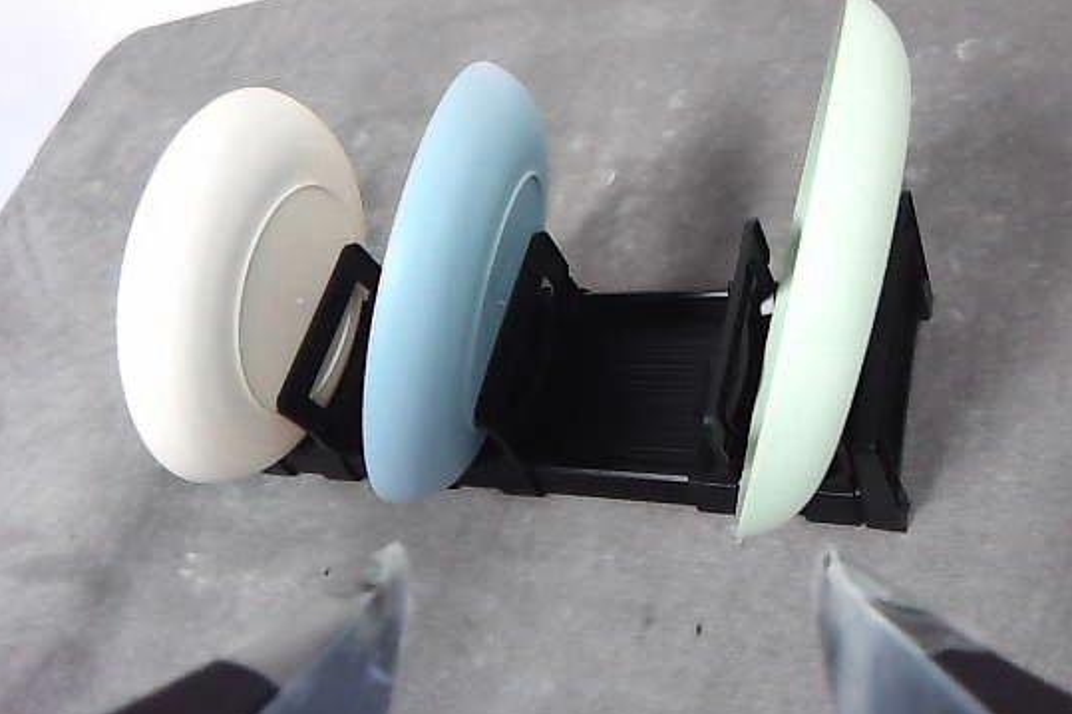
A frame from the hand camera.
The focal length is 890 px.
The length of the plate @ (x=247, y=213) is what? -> 18.5 cm or so.
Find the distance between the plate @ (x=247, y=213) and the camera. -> Depth: 39.9 cm.
